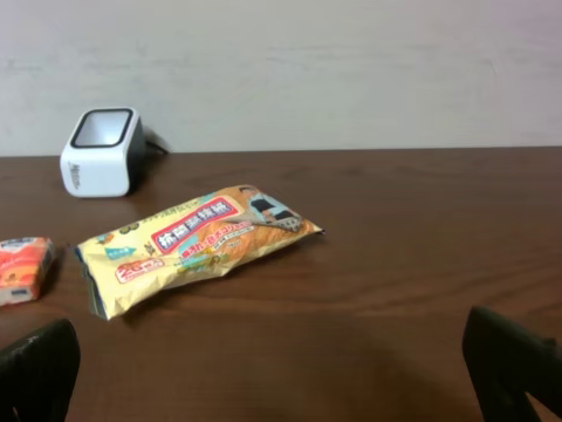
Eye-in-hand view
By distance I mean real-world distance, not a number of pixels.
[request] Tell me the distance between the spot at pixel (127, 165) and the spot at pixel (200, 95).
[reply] ~161 millimeters
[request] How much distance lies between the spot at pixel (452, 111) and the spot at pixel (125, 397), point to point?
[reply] ~550 millimeters
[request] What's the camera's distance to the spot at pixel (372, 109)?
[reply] ~570 millimeters
